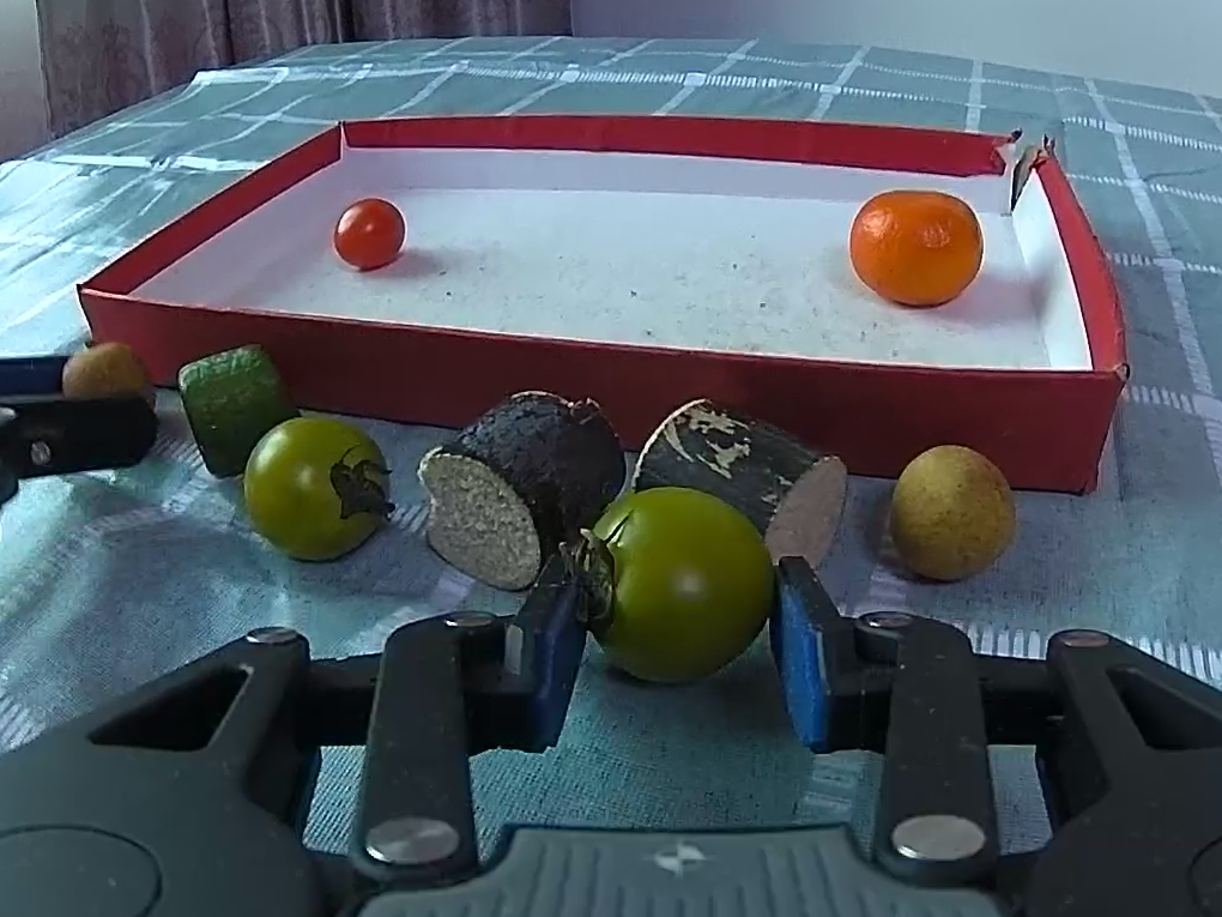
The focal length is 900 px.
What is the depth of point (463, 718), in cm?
7.5
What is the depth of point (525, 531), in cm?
17.5
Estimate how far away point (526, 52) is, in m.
0.701
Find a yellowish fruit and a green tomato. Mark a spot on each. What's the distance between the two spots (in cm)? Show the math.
Yellowish fruit: at (953, 510), depth ≈ 17.5 cm
Green tomato: at (678, 580), depth ≈ 12.7 cm
Offset across the image ≈ 5.6 cm
Depth offset = 17.5 - 12.7 = 4.8 cm
Straight-line distance = sqrt(offset across the image^2 + depth offset^2) = sqrt(5.6^2 + 4.8^2) = 7.4 cm
